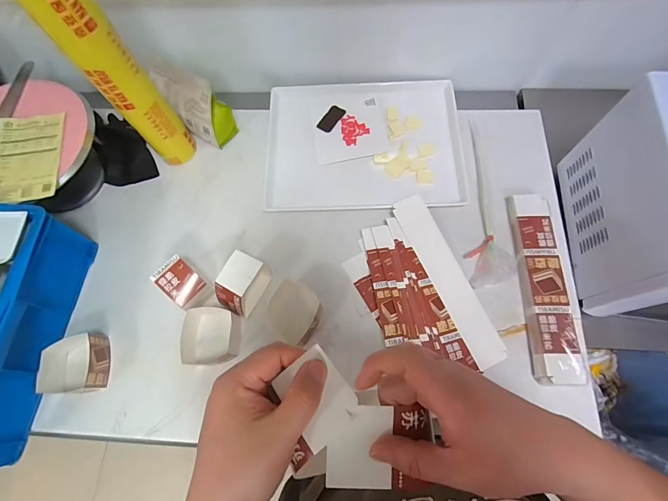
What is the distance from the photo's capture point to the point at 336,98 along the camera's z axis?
814 mm

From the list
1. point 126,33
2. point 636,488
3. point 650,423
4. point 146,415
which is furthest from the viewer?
point 650,423

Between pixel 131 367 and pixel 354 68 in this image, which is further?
pixel 354 68

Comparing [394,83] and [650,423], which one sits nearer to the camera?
[394,83]

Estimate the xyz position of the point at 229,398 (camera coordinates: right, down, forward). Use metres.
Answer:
(-0.070, 0.099, 0.231)

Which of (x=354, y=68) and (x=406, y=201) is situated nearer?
(x=406, y=201)

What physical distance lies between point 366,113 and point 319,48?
7.11 inches

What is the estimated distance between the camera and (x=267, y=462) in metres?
0.220

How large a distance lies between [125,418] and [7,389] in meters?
0.177

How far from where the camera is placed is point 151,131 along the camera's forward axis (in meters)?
0.676

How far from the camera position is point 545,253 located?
633 millimetres

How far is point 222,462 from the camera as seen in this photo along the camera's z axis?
0.217m

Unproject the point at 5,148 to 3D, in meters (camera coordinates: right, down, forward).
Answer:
(-0.618, -0.192, 0.648)

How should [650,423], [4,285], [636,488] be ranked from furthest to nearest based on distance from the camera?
1. [650,423]
2. [4,285]
3. [636,488]

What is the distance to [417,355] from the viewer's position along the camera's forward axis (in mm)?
231

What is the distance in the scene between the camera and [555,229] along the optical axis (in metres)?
0.656

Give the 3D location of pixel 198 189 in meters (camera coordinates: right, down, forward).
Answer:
(-0.309, -0.138, 0.784)

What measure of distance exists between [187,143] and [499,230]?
68.7 centimetres

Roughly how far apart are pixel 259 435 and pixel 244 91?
0.831m

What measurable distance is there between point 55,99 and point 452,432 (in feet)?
2.894

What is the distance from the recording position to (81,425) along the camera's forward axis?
0.597 meters

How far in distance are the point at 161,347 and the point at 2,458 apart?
26.6cm

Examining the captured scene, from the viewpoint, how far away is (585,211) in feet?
2.087
